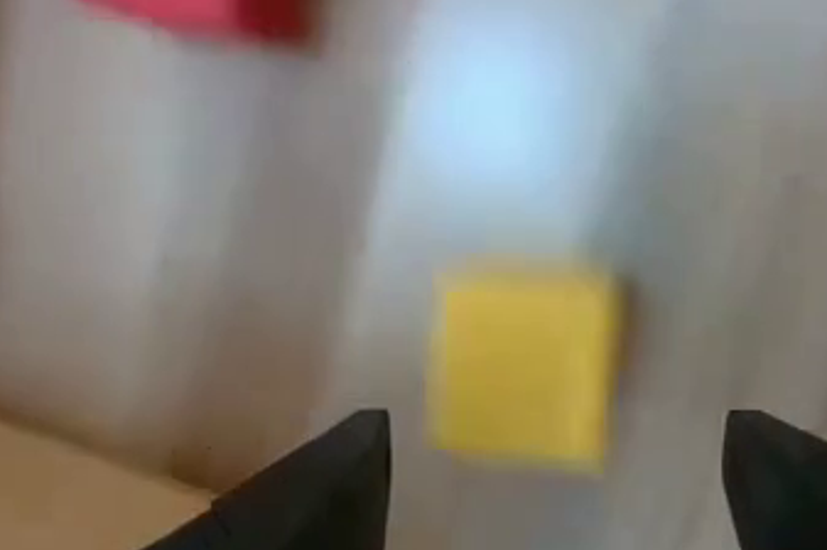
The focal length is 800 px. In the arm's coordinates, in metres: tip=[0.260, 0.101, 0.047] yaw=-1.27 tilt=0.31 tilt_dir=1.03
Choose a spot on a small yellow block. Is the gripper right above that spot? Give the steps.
Small yellow block: pixel (526, 364)
Going straight down, the gripper lands at: (580, 415)
Error right in the picture ≈ -0.009 m
Error up in the picture ≈ 0.008 m
Picture right, in the arm's axes = (cos(yaw), sin(yaw)) = (cos(-1.27), sin(-1.27)) = (0.296, -0.955)
Picture up, in the arm's axes = (-sin(yaw), cos(yaw)) = (0.955, 0.296)
Move = error right × picture right + error up × picture up = -0.009 × (0.296, -0.955) + 0.008 × (0.955, 0.296) = (0.005, 0.011) m
Goal = tip + move = (0.260, 0.101) + (0.005, 0.011) = (0.265, 0.112) m
Distance to move = √(0.005² + 0.011²) = 0.012 m
Lined up (within 0.02 m)? 0.012 < 0.02, so yes
